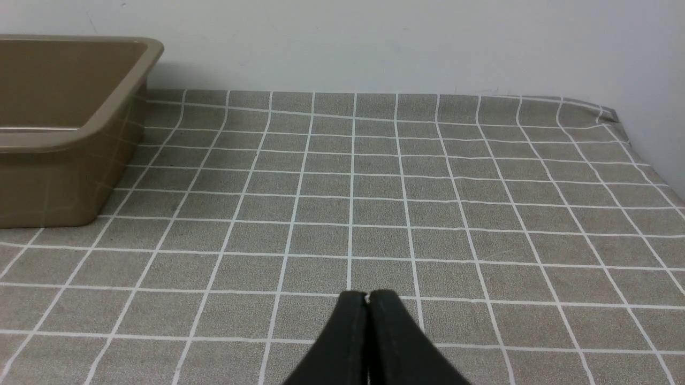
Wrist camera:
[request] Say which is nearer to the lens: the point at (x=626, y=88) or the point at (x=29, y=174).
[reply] point at (x=29, y=174)
